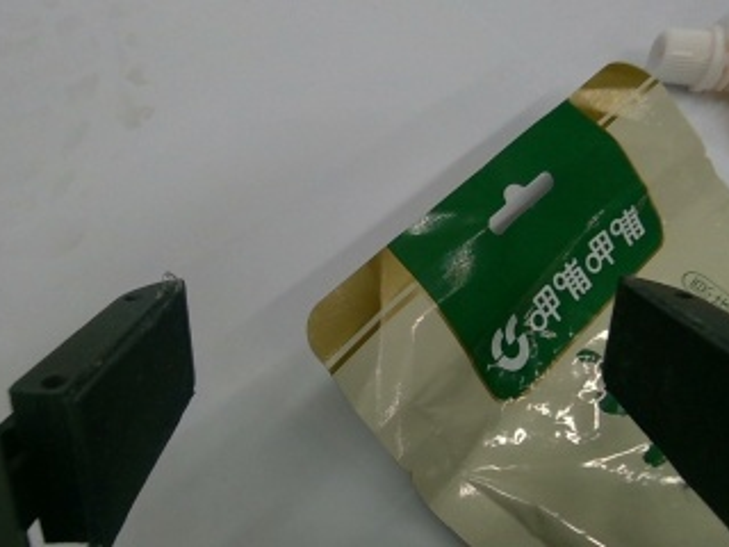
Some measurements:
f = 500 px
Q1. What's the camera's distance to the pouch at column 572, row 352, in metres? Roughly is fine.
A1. 0.13 metres

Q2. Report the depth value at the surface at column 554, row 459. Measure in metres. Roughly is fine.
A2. 0.12 metres

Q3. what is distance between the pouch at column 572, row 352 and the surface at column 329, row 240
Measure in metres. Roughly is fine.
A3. 0.08 metres

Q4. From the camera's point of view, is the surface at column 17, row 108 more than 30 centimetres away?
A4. no

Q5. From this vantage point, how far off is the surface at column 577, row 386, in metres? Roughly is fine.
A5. 0.13 metres

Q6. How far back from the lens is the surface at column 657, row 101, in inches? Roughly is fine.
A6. 6 inches

